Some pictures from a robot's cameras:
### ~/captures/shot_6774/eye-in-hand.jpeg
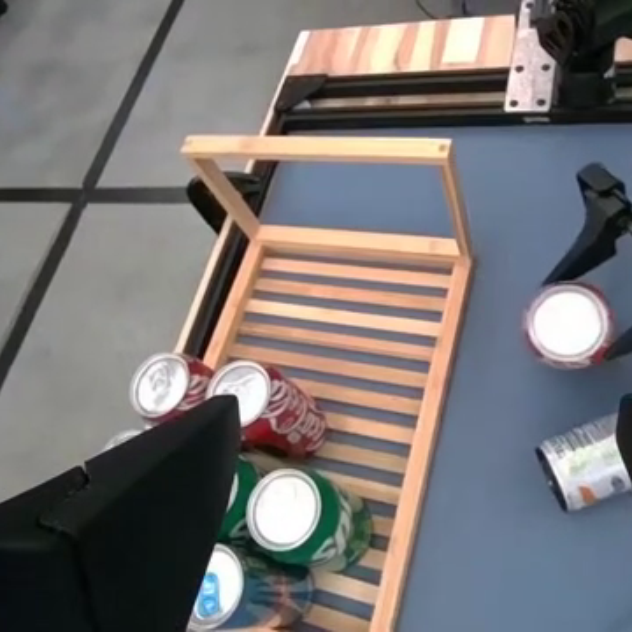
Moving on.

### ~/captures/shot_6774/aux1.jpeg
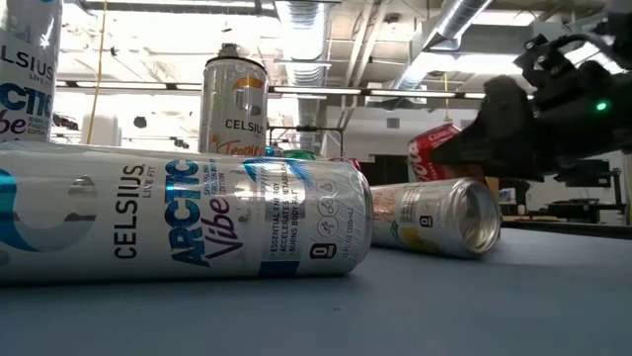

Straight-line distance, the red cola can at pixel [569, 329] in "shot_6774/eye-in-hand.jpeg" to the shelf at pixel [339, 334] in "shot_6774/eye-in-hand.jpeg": 233 mm.
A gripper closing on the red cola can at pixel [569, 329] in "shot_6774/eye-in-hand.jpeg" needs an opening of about 66 mm.
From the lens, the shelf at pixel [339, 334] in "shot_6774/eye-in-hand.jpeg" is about 577 mm away.
